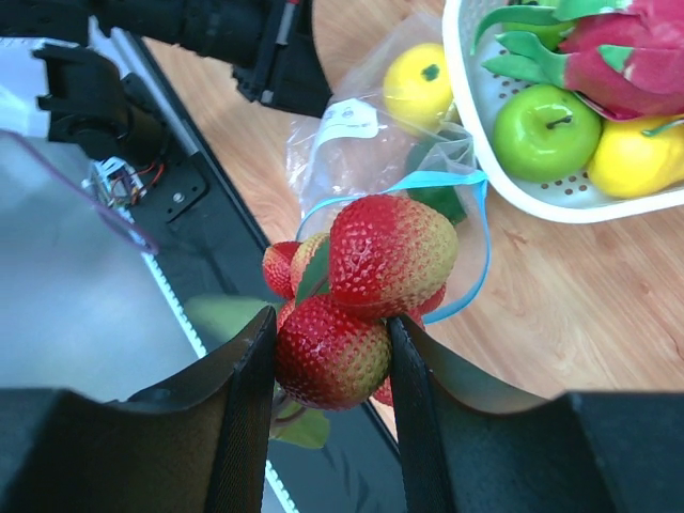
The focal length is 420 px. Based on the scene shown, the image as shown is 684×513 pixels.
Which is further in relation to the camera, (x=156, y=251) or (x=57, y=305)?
(x=57, y=305)

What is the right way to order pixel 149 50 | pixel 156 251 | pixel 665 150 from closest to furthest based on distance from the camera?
pixel 665 150 < pixel 156 251 < pixel 149 50

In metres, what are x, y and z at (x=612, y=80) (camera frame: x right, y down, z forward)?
(0.177, -0.112, 0.263)

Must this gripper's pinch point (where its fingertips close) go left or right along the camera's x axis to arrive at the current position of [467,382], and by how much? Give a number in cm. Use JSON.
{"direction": "right", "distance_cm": 2.5}

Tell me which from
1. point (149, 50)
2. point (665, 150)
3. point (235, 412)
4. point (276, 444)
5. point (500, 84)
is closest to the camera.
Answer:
point (235, 412)

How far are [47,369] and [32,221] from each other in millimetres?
198

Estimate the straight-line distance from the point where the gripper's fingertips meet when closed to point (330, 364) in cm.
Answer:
3.4

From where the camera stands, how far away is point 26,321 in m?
0.543

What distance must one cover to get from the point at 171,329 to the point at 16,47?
0.998 feet

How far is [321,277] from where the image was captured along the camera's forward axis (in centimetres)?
14.4

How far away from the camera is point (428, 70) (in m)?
0.351

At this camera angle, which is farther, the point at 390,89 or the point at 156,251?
the point at 156,251

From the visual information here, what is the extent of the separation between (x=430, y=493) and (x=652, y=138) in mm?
320

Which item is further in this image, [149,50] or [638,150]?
[149,50]

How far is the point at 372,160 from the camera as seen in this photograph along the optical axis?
307 mm

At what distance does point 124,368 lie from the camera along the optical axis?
0.492m

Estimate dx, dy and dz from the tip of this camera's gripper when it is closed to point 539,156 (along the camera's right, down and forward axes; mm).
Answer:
(158, -96, 170)

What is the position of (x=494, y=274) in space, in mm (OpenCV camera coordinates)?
(147, 18, 387)

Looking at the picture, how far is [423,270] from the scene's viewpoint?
12.0 centimetres

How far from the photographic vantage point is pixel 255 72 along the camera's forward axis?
0.319 m

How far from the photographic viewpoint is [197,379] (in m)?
0.077

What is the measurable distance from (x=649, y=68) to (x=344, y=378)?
26.8 centimetres

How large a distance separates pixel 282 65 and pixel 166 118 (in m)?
0.246

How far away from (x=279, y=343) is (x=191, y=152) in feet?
1.403

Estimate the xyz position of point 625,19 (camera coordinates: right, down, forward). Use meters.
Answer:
(0.174, -0.141, 0.247)

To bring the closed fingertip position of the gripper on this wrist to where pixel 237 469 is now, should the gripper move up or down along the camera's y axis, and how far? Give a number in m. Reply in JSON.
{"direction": "down", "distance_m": 0.018}

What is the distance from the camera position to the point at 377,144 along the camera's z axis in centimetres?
31.3
